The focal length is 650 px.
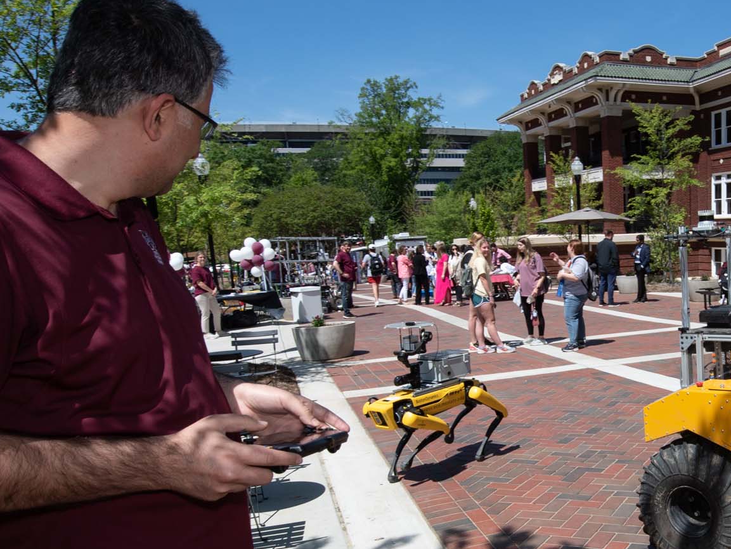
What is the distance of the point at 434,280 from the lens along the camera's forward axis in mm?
23046

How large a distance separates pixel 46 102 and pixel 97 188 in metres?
0.18

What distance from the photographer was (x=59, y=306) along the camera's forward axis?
1241mm

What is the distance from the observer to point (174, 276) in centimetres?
167

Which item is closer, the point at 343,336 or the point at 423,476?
the point at 423,476

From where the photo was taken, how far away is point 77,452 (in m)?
1.20

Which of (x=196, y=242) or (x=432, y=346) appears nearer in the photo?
(x=432, y=346)

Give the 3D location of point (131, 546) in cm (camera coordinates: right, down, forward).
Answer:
(-44, 52, 132)

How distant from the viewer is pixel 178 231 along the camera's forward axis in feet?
51.2

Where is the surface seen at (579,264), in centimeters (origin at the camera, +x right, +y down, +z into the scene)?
(374, -17, 1093)

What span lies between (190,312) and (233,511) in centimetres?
48

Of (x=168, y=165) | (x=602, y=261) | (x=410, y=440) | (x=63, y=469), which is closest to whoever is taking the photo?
(x=63, y=469)

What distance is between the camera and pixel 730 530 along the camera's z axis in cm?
324

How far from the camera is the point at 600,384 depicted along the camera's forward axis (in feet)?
25.2

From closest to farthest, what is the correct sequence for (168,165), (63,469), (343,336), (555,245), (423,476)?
(63,469) → (168,165) → (423,476) → (343,336) → (555,245)

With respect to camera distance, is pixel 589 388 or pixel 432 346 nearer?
pixel 589 388

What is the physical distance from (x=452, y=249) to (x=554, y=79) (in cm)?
1493

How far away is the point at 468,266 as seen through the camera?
16.3 meters

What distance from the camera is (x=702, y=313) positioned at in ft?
11.4

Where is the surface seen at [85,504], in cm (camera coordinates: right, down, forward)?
(-51, 43, 130)

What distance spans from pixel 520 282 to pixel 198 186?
769 cm

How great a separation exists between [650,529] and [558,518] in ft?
2.73

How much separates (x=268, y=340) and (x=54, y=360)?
25.6 ft
